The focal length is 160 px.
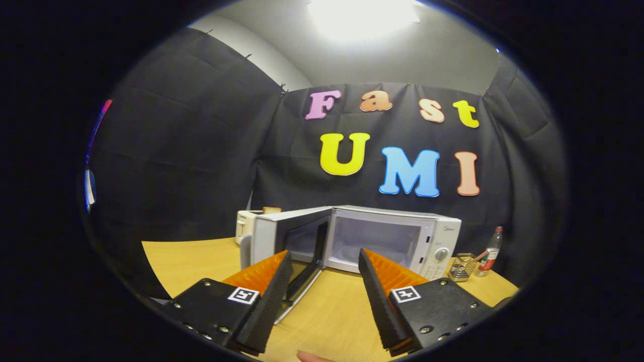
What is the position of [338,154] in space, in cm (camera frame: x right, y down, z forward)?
(7.2, -23.0, 96.9)

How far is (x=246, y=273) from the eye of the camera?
0.10 meters

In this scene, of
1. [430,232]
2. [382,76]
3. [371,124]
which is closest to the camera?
[430,232]

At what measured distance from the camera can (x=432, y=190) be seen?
736 millimetres

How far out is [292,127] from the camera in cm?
111.2

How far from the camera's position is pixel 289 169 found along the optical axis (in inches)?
41.04

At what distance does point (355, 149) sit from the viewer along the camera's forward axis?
941mm

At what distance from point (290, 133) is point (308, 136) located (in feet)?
0.48

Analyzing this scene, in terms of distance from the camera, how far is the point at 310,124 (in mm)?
1092

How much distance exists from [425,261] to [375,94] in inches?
47.62

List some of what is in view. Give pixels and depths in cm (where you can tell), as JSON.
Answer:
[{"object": "white microwave", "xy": [433, 236], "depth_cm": 34.4}, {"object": "small wire basket", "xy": [462, 267]}, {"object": "wooden table", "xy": [331, 311]}, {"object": "white toaster", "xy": [246, 223], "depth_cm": 53.4}, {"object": "red label", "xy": [492, 254]}]

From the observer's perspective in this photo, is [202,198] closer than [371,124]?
Yes

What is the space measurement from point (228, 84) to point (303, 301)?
1.32m

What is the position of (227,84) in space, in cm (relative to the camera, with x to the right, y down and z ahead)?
(-66.0, -78.2, 72.5)

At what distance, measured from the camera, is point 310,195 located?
3.163ft

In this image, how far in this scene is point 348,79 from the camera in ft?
7.08

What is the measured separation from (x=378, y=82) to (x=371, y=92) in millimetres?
164

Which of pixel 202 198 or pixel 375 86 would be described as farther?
pixel 375 86
